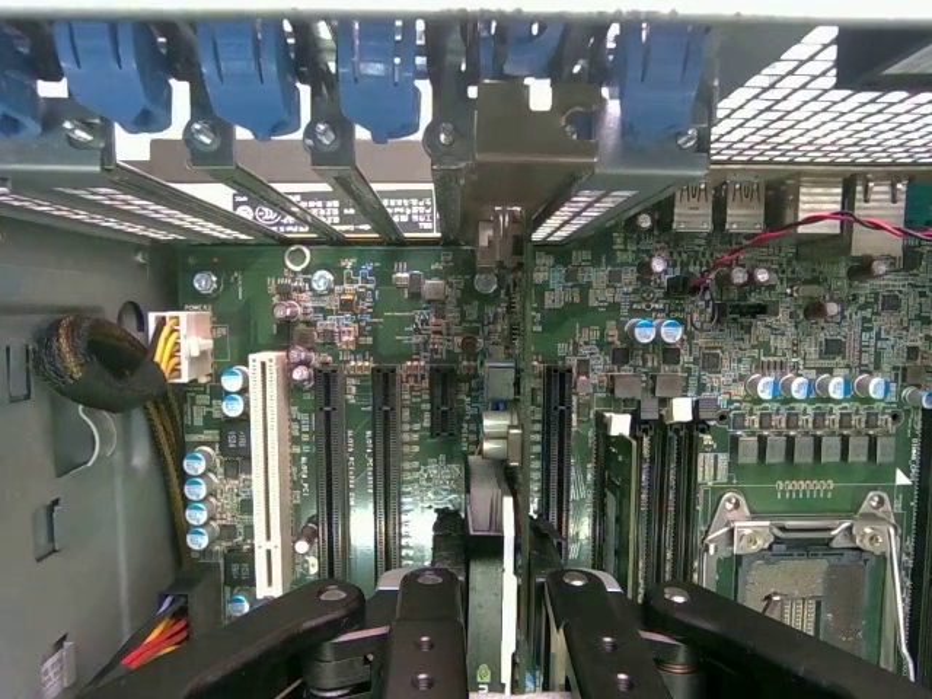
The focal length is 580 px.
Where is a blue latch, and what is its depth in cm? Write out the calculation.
Pixel: (379, 66)
Edges: (340, 83), (414, 77)
Size in the image = √((414 − 340)² + (83 − 77)²) = 74 px
Actual size ≈ 1.1 cm
Depth = focal length × actual size ÷ size in the image = 580 × 1.1 ÷ 74 = 8.6 cm
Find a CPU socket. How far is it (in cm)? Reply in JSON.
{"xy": [803, 567], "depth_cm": 21.5}
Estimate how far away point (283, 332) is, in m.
0.21
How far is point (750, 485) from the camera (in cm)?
21.4
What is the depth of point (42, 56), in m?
0.09
